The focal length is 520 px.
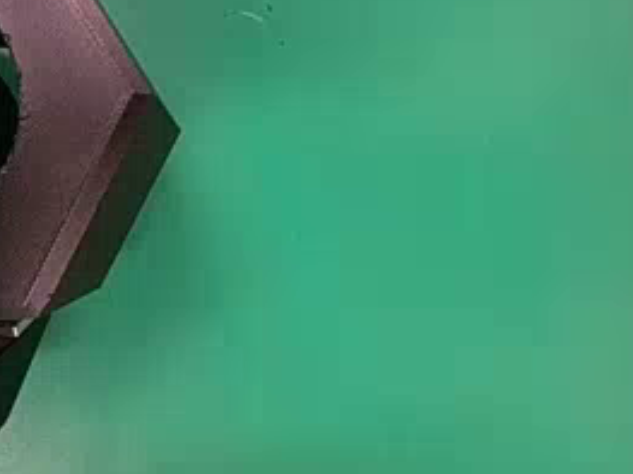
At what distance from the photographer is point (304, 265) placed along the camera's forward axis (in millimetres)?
199

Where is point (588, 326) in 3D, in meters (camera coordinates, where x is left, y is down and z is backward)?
(-0.135, 0.045, -0.268)

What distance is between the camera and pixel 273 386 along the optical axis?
0.625 ft

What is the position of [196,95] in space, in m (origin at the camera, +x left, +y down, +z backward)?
(0.044, -0.051, -0.187)

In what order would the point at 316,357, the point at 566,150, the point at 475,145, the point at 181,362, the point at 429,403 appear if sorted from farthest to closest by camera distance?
1. the point at 566,150
2. the point at 475,145
3. the point at 429,403
4. the point at 316,357
5. the point at 181,362

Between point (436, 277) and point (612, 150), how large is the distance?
0.139 meters

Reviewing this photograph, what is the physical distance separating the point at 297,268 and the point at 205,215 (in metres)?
0.040

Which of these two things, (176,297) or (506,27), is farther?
(506,27)

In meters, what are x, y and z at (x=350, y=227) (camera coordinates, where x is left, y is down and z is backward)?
(-0.013, -0.004, -0.209)

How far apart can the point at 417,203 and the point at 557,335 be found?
0.329 ft

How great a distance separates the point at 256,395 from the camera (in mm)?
187

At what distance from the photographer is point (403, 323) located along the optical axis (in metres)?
0.218

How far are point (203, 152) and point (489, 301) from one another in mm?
143

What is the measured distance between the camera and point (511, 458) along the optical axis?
0.781 ft

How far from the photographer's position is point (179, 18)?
18.8cm

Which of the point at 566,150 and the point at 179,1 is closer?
the point at 179,1

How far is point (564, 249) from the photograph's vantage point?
26.5 cm

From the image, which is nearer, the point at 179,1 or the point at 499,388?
the point at 179,1

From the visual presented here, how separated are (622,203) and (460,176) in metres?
0.111

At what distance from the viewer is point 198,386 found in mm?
178

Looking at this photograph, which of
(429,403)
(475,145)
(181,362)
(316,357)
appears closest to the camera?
(181,362)

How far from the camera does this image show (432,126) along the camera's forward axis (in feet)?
0.768

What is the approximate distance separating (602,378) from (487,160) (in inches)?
5.02
